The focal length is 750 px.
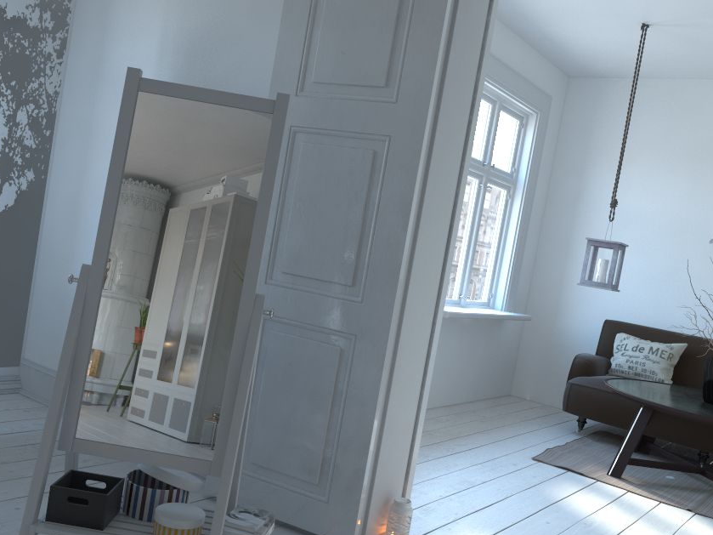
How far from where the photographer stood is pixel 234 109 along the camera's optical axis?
224cm

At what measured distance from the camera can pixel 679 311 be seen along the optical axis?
592cm

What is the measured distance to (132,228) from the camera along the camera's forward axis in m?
2.21

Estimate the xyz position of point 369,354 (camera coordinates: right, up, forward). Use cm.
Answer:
(5, -31, 267)

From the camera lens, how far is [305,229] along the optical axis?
281cm

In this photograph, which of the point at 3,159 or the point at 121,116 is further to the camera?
the point at 3,159

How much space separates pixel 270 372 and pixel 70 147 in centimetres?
190

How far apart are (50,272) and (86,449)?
6.71 feet

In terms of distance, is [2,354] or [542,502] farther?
[542,502]

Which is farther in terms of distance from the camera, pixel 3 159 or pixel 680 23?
pixel 680 23

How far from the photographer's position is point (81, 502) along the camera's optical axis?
224cm

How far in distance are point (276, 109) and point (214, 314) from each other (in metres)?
0.63

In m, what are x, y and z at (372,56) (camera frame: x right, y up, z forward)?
(0.06, 0.75, 2.72)

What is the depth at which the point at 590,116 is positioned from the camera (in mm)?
6443

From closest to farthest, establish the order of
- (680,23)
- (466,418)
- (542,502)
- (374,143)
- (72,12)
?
(374,143), (542,502), (72,12), (680,23), (466,418)

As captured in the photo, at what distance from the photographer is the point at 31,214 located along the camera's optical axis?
11.2ft

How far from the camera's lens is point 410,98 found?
8.69 ft

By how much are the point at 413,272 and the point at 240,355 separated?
0.79m

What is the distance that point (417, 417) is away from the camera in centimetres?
294

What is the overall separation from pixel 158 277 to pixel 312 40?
1.16 metres

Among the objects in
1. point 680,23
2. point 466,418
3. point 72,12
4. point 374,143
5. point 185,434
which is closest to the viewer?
point 185,434

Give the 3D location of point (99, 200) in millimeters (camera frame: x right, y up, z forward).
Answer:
(-1292, 336, 3775)

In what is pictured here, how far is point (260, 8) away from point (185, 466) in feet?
6.51
